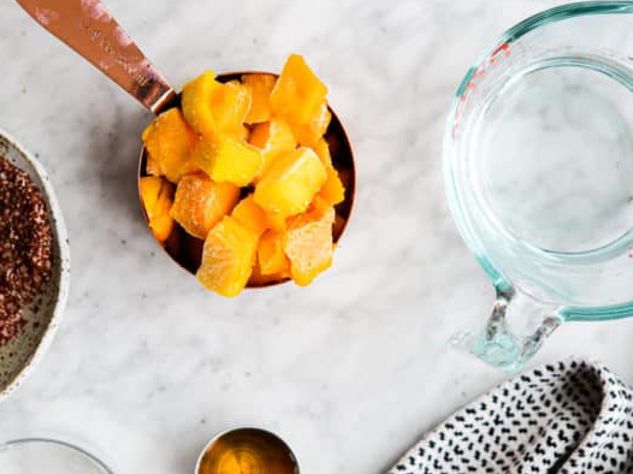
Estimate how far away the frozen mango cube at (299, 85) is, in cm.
79.1
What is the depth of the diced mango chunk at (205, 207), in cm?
79.0
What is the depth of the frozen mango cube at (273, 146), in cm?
79.3
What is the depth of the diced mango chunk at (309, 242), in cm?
78.5
